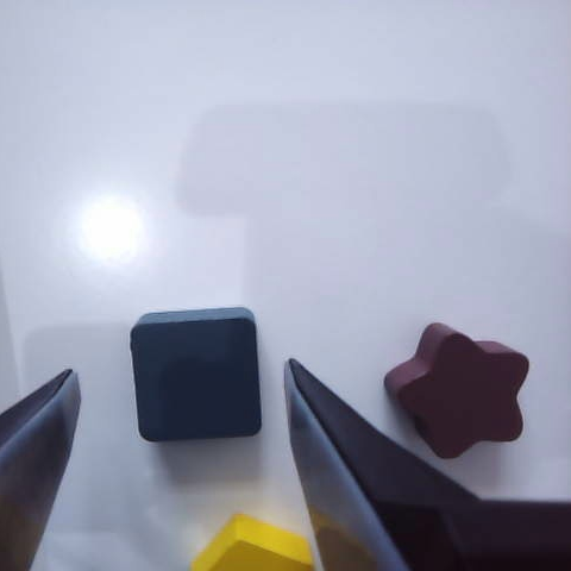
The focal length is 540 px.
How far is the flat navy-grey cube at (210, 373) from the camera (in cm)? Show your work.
Real span ≈ 3.2 cm
Opposite edges: (133, 378), (259, 371)
Span in the image = sqrt((259 - 133)^2 + (378 - 371)^2) = 126 px
Depth = focal length * real span / span in the image = 540 * 3.2 / 126 = 13.7 cm
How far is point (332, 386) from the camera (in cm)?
14.6
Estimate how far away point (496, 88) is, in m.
0.133
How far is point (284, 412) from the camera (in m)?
0.149
